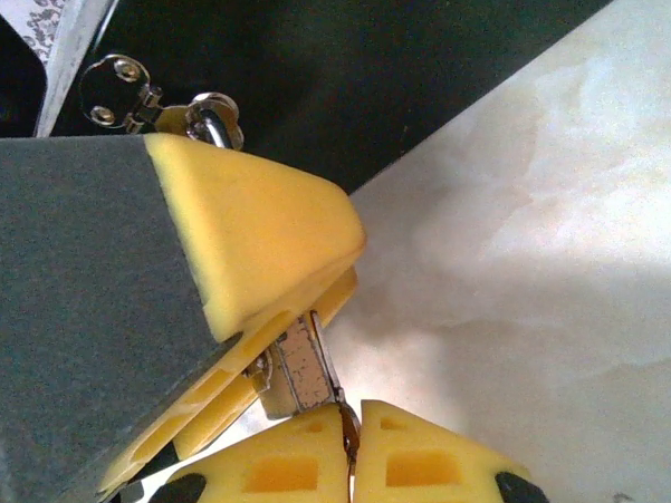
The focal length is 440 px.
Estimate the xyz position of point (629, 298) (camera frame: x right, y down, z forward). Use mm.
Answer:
(56, 9, 82)

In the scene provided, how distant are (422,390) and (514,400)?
0.025 meters

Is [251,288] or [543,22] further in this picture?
[543,22]

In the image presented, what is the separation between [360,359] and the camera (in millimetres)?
131

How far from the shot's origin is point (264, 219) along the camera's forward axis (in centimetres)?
6.9

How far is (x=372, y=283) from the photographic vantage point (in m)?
0.135

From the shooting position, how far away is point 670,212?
8.1 cm

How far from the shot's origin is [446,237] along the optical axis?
0.118 meters

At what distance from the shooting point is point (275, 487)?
0.069m

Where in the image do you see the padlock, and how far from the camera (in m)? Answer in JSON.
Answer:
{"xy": [299, 374], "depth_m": 0.083}

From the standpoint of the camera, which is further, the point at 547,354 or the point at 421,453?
the point at 547,354

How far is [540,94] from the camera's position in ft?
0.352

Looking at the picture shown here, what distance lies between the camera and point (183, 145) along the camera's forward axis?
68 millimetres

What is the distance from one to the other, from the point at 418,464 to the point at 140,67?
0.100 m

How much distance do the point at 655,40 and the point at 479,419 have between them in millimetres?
89

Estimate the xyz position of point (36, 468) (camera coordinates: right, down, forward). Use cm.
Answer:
(-3.6, 2.6, 5.2)

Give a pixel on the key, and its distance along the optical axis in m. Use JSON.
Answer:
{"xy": [347, 429], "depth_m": 0.077}

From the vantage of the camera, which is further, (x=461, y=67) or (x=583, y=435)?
(x=461, y=67)

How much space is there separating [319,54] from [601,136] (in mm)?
66
